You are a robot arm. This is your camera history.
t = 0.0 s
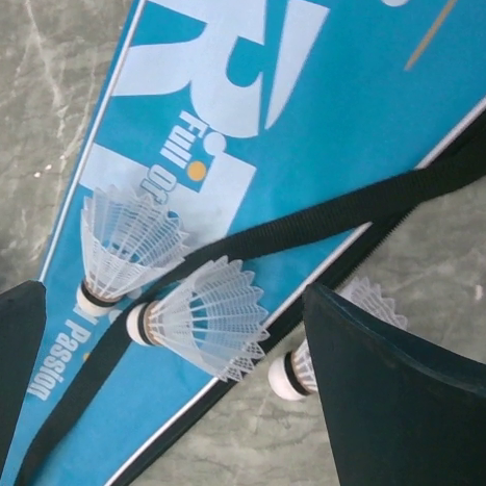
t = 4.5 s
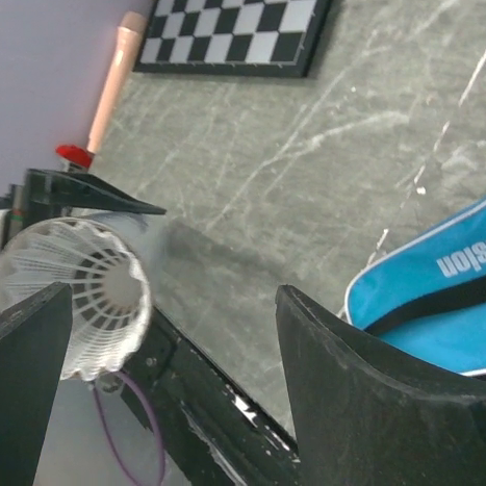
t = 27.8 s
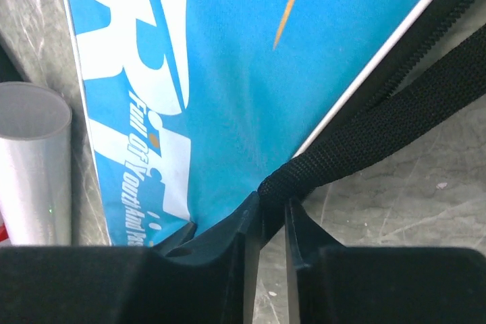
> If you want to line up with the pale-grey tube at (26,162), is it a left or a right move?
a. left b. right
a. left
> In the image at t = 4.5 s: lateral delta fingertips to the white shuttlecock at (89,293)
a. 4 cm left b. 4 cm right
a. 4 cm left
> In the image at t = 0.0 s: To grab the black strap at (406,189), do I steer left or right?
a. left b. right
b. right
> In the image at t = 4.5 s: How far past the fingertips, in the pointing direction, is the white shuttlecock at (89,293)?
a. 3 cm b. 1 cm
a. 3 cm
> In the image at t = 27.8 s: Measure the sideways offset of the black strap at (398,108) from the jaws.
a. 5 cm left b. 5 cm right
b. 5 cm right
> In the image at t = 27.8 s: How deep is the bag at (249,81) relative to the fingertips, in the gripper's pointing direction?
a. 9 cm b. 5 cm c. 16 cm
b. 5 cm
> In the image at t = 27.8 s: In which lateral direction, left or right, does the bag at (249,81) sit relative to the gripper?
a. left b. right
a. left
